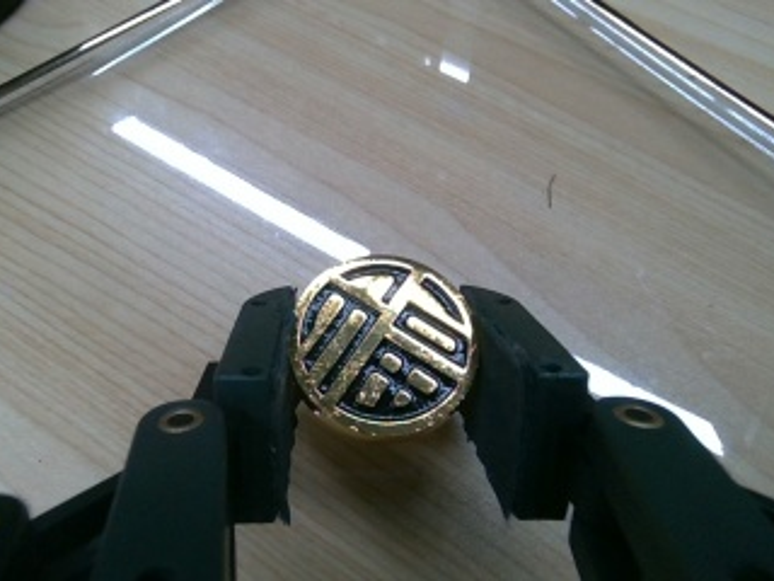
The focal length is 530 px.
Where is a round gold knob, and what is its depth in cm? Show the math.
Location: (383, 340)
Edge pixels: (383, 257), (383, 436)
Apparent size = 436 - 257 = 179 px
Real size ≈ 2.9 cm
Distance = focal length * real size / apparent size = 530 * 2.9 / 179 = 8.6 cm
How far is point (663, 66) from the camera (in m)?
0.16
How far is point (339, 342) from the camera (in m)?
0.08
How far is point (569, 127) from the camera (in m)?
0.15
